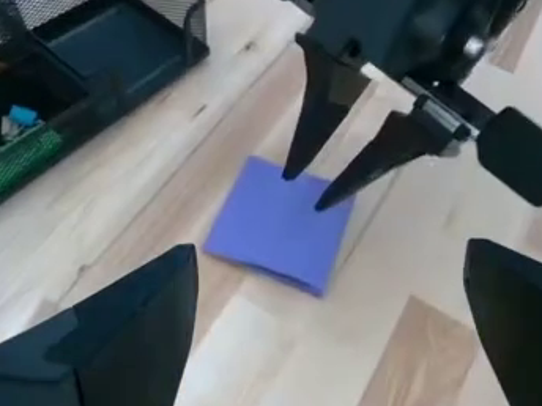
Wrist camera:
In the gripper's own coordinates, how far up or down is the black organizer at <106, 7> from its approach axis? up by 0.046 m
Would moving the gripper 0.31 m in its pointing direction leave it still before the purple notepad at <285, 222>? no
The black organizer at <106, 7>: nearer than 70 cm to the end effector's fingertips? yes
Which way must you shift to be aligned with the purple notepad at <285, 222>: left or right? left
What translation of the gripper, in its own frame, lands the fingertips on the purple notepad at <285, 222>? left by 0.014 m, then down by 0.078 m, then forward by 0.190 m
